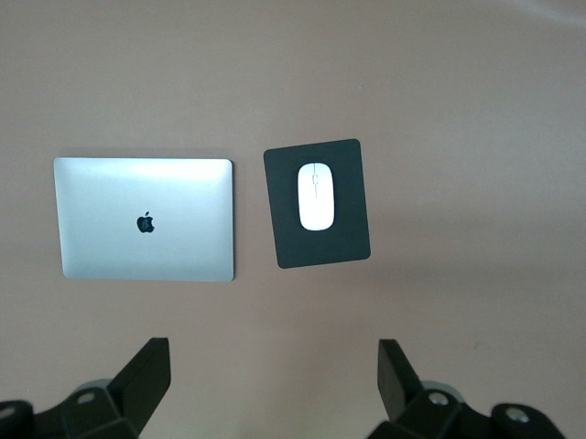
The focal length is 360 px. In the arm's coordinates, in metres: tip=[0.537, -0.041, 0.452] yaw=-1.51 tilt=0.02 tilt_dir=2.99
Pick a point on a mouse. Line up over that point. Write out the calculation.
Mouse: at (317, 197)
Going straight down, the gripper lands at: (291, 230)
Error right in the image: about 0.045 m
Error up in the image: about 0.057 m
Image right, in the arm's axes = (cos(yaw), sin(yaw)) = (cos(-1.51), sin(-1.51)) = (0.061, -0.998)
Image up, in the arm's axes = (-sin(yaw), cos(yaw)) = (0.998, 0.061)
Move = error right * image right + error up * image up = 0.045 * (0.061, -0.998) + 0.057 * (0.998, 0.061) = (0.060, -0.041) m
New position = tip + move = (0.537, -0.041) + (0.060, -0.041) = (0.597, -0.082) m
Distance to move = sqrt(0.060^2 + (-0.041)^2) = 0.073 m
Lined up before the move (within 0.02 m)? 0.073 >= 0.02, so no
